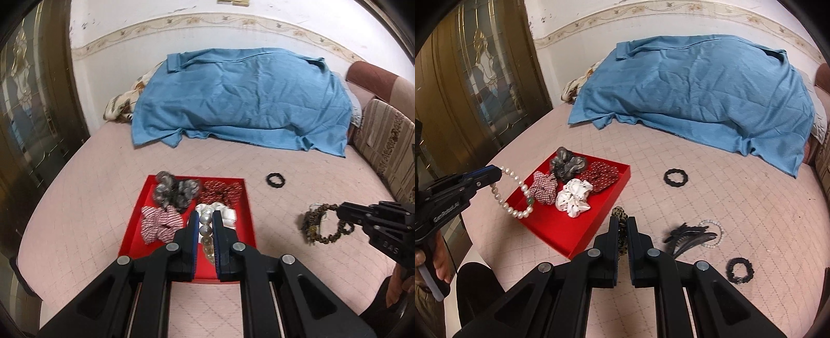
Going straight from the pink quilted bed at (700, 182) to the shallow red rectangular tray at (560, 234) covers 32.6 cm.
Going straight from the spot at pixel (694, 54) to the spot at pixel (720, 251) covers 64.2 cm.
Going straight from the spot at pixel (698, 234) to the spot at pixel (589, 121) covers 57.3 cm.
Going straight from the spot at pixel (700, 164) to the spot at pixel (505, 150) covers 80.1 cm.
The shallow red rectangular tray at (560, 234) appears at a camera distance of 28.5 cm.
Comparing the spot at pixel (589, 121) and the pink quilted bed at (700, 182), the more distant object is the spot at pixel (589, 121).
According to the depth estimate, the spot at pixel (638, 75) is 52.5 cm from the camera.
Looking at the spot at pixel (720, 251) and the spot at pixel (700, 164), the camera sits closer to the spot at pixel (720, 251).
